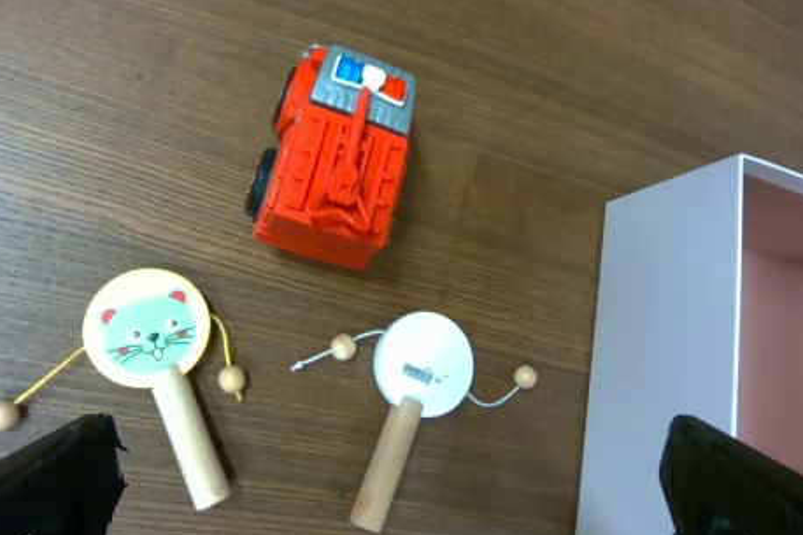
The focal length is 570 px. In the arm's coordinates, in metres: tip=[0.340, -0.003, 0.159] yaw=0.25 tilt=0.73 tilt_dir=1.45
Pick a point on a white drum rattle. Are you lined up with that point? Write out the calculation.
White drum rattle: pixel (421, 356)
Going straight down, the gripper lands at: (274, 393)
Gap right in the picture ≈ 0.067 m
Gap up in the picture ≈ 0.017 m
Picture right, in the arm's axes = (cos(yaw), sin(yaw)) = (cos(0.25), sin(0.25)) = (0.969, 0.247)
Picture up, in the arm's axes = (-sin(yaw), cos(yaw)) = (-0.247, 0.969)
Move = gap right × picture right + gap up × picture up = 0.067 × (0.969, 0.247) + 0.017 × (-0.247, 0.969) = (0.061, 0.033) m
New position = tip + move = (0.340, -0.003) + (0.061, 0.033) = (0.401, 0.030) m
Length of the move = √(0.061² + 0.033²) = 0.069 m
Lined up (within 0.02 m)? 0.069 ≥ 0.02, so no
